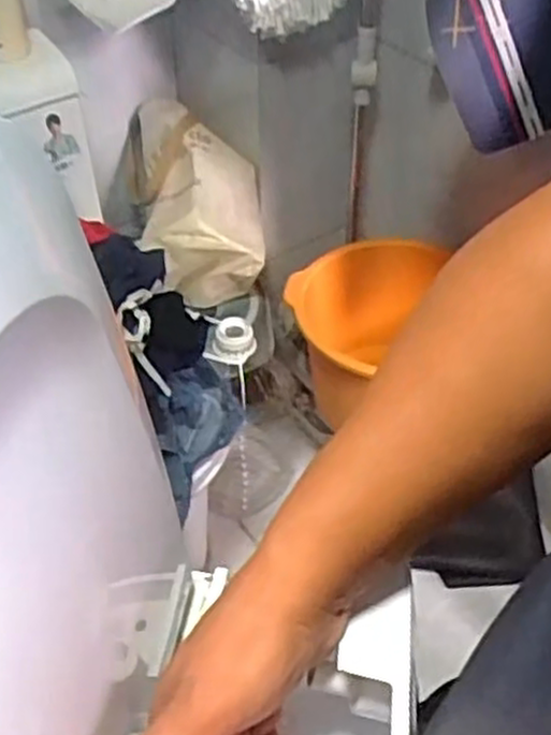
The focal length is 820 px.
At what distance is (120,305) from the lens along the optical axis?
0.96m

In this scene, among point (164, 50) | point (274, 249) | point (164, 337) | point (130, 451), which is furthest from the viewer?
point (274, 249)

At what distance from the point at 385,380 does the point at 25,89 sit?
36.11 inches

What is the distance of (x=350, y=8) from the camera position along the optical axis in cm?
116.3

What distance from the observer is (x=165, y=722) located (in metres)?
0.33

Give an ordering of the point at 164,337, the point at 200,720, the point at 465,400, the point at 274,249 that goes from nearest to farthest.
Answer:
the point at 200,720 → the point at 465,400 → the point at 164,337 → the point at 274,249

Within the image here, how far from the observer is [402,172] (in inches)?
53.86

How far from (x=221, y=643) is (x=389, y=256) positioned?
1080 millimetres

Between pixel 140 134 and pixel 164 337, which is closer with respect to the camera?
pixel 164 337

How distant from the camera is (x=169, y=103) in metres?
1.33

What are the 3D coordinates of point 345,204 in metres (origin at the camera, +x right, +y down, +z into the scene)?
(0.121, -0.282, 1.460)

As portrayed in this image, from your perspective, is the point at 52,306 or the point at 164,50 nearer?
the point at 52,306

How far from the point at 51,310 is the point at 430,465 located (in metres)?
0.18

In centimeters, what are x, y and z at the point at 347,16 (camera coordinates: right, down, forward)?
(9.8, -48.0, 117.2)

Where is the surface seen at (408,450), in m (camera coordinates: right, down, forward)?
(0.059, 0.037, 0.365)

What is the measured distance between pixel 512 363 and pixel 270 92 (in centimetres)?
95.7

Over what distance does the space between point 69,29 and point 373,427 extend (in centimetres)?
102.4

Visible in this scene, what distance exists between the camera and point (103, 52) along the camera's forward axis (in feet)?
4.12

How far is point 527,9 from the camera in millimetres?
855

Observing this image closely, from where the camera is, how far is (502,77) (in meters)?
0.89

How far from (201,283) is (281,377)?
235 millimetres

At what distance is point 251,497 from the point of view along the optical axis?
1531 mm

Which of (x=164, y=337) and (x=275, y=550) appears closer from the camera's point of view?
(x=275, y=550)
